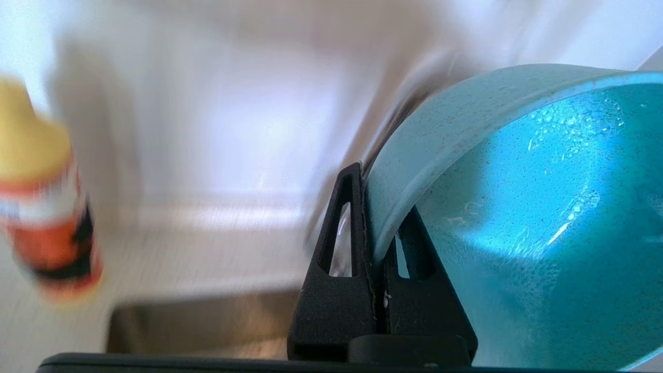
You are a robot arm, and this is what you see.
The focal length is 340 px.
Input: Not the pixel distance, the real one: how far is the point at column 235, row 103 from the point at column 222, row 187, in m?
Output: 0.124 m.
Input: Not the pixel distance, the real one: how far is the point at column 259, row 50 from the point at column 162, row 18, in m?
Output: 0.083 m.
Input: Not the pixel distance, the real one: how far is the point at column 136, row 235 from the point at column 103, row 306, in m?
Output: 0.095 m.
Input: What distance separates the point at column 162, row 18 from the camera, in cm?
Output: 27.3 cm.
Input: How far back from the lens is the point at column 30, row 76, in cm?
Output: 27.6 cm.
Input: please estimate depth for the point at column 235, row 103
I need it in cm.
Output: 35.0 cm.
